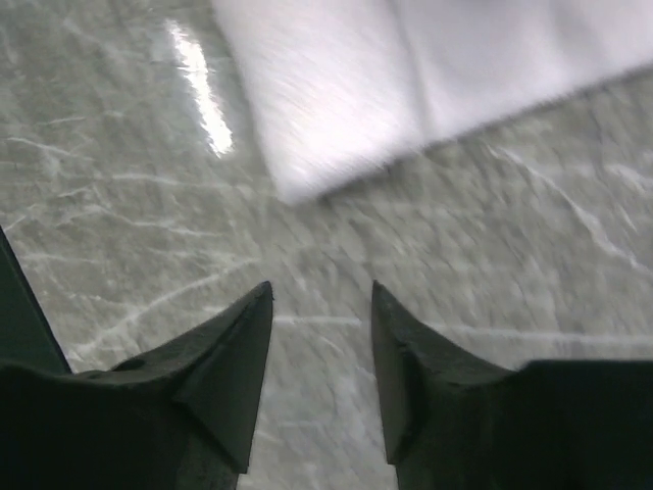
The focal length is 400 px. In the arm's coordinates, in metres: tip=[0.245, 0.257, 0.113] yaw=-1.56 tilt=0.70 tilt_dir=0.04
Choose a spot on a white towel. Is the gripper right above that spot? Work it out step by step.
White towel: pixel (354, 84)
Going straight down, the gripper lands at: (332, 245)
Error right in the picture ≈ 0.013 m
Error up in the picture ≈ 0.080 m
Picture right, in the arm's axes = (cos(yaw), sin(yaw)) = (cos(-1.56), sin(-1.56)) = (0.011, -1.000)
Picture up, in the arm's axes = (-sin(yaw), cos(yaw)) = (1.000, 0.011)
Move = error right × picture right + error up × picture up = 0.013 × (0.011, -1.000) + 0.080 × (1.000, 0.011) = (0.080, -0.012) m
Target = tip + move = (0.245, 0.257) + (0.080, -0.012) = (0.325, 0.245) m
Length of the move = √(0.080² + (-0.012)²) = 0.081 m
Lined up (within 0.02 m)? 0.081 ≥ 0.02, so no
